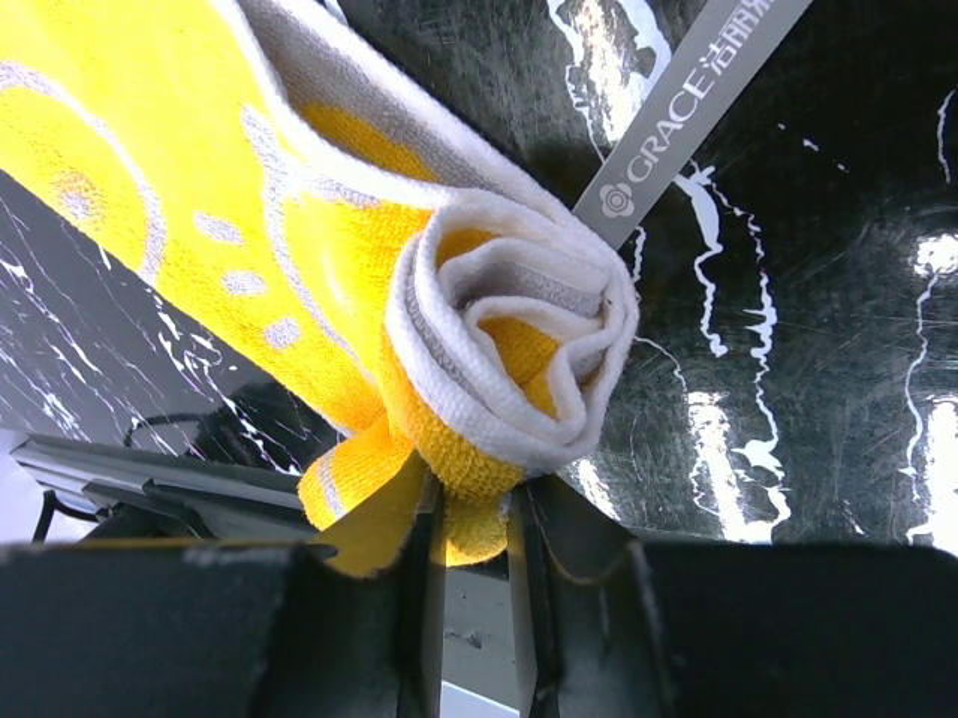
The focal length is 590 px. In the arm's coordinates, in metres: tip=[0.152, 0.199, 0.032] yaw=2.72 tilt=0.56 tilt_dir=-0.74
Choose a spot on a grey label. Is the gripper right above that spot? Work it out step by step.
Grey label: at (734, 36)
Where the gripper would land: (521, 387)
Offset right in the image ≈ 0.034 m
Offset up in the image ≈ 0.092 m
Image right, in the arm's axes = (cos(yaw), sin(yaw)) = (cos(2.72), sin(2.72)) = (-0.912, 0.409)
Image up, in the arm's axes = (-sin(yaw), cos(yaw)) = (-0.409, -0.912)
Move = offset right * image right + offset up * image up = 0.034 * (-0.912, 0.409) + 0.092 * (-0.409, -0.912) = (-0.069, -0.070) m
Target = tip + move = (0.152, 0.199) + (-0.069, -0.070) = (0.083, 0.129) m
Distance to move = sqrt((-0.069)^2 + (-0.070)^2) = 0.098 m
Lined up (within 0.02 m)? 0.098 >= 0.02, so no
